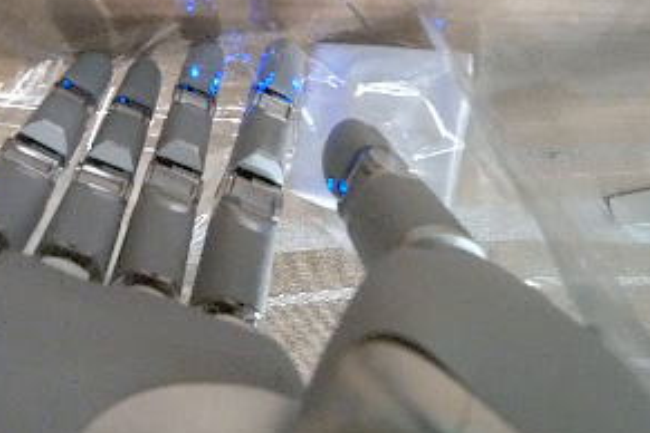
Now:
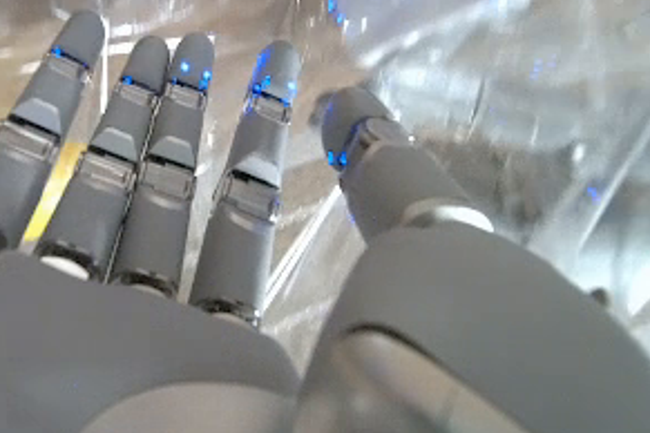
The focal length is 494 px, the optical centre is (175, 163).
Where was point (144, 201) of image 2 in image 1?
moved
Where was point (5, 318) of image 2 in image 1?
on the gripper
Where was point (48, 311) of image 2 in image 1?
on the gripper
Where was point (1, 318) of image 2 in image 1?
on the gripper
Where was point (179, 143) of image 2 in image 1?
moved
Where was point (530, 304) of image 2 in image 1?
on the gripper
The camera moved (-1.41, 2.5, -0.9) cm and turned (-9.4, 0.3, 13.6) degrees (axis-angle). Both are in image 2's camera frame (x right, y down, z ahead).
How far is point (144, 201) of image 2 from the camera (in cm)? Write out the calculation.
Same point in image 1: it moved, so can't triangulate
Depth by eye ≈ 11.4 cm
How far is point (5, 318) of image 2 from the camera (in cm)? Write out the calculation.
Same point in image 1: it moves with the camera, so can't triangulate
Depth by eye ≈ 6.5 cm
